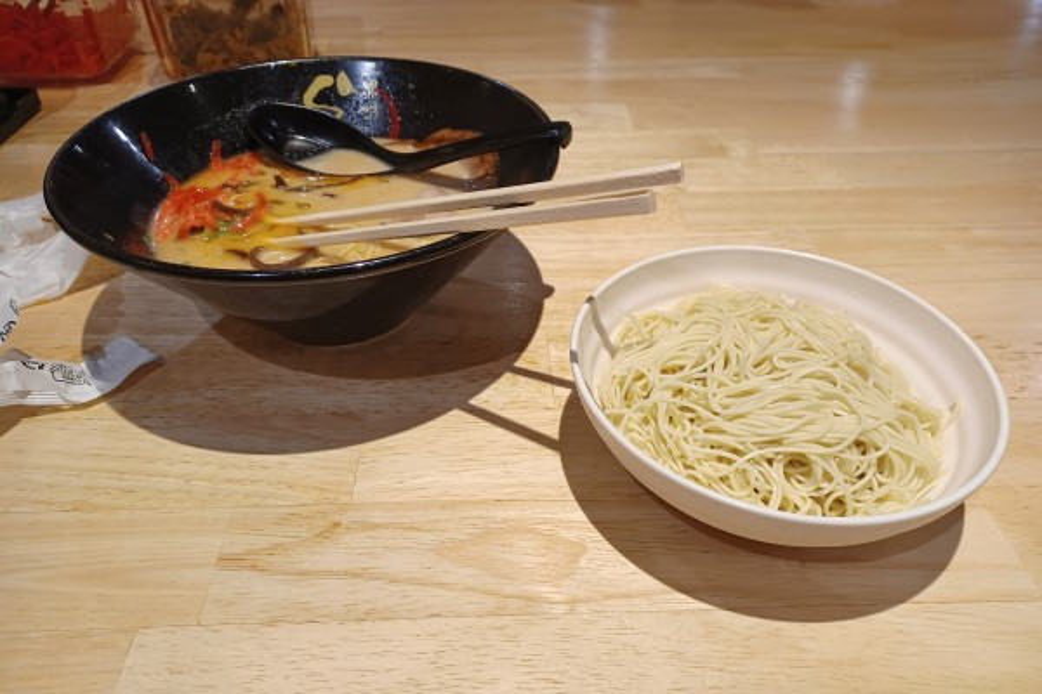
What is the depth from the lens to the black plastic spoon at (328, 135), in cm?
52.4
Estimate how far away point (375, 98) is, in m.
0.465
